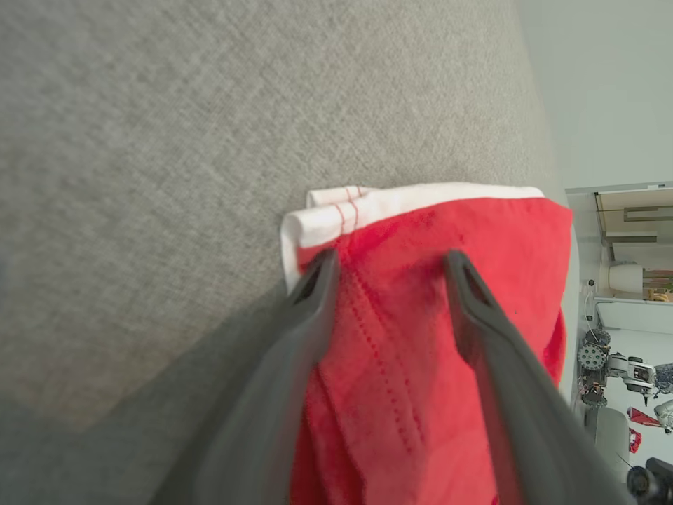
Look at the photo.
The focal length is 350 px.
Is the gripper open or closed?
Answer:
It is open.
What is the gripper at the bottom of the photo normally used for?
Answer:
It is normally used for grasping and holding objects.
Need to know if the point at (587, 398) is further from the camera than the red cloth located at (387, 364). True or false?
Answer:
true
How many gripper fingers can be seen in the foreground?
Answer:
Two gripper fingers can be seen.
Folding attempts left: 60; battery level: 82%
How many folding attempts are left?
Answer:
There are 60 folding attempts left.
